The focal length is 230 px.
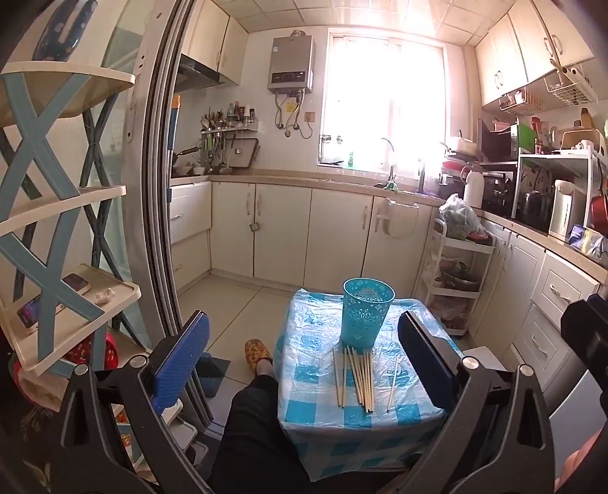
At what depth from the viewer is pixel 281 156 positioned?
1.878 meters

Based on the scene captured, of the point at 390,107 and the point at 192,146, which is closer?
the point at 390,107

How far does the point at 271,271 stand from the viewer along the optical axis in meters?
1.614

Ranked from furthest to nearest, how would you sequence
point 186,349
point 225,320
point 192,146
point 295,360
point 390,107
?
point 192,146 > point 390,107 > point 225,320 > point 295,360 > point 186,349

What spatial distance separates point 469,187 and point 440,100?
972 millimetres

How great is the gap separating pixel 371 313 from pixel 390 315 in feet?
0.817

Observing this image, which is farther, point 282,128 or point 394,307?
point 282,128

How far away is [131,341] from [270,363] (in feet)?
1.941

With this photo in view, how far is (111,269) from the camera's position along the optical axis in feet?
1.028

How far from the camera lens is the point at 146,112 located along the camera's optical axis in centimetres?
30.5

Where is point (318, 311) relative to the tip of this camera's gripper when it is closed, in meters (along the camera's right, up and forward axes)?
(0.052, -0.169, 0.598)

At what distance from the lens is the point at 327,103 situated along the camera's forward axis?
1.731 meters

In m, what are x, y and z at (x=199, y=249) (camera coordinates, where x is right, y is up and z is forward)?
(-0.725, -0.018, 1.545)

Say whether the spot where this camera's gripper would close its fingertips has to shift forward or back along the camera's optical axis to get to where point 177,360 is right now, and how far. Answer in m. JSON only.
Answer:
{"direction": "back", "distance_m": 0.055}

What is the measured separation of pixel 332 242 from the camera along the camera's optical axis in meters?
1.443

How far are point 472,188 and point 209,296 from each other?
74.15 inches

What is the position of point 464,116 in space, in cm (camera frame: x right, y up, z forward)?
(137.6, 110.8, 139.0)

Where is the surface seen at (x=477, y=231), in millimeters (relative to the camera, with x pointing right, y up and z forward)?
(924, 83, 984)

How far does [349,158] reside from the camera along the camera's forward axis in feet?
5.949

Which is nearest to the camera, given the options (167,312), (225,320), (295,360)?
(167,312)

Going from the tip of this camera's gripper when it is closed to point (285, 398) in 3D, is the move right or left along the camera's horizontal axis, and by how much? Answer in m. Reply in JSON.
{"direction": "left", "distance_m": 0.034}

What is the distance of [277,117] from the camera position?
1769mm

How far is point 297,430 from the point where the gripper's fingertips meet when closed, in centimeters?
36.2

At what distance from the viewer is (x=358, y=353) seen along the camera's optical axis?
551 mm

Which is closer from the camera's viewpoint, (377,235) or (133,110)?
(133,110)

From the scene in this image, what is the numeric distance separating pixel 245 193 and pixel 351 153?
3.092 ft

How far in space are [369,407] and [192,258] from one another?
143.8 centimetres
